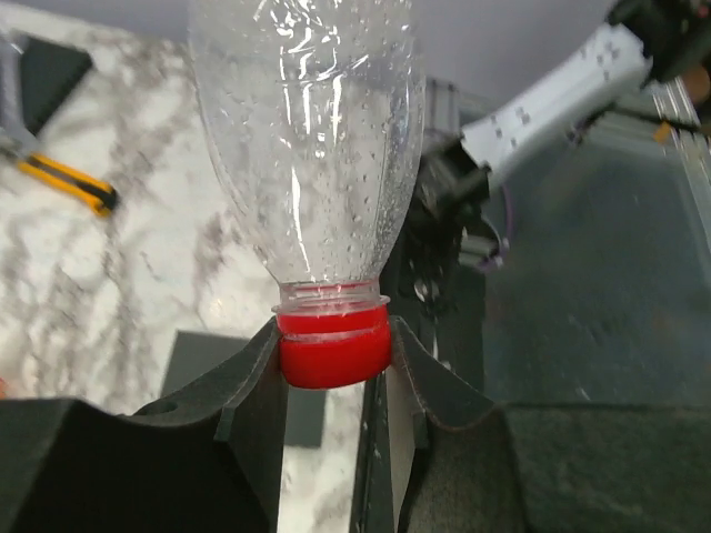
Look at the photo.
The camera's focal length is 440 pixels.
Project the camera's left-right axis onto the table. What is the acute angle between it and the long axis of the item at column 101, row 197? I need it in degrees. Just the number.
27
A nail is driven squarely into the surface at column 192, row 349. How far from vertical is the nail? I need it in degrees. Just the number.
1
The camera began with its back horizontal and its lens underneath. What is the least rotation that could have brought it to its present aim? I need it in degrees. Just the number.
31
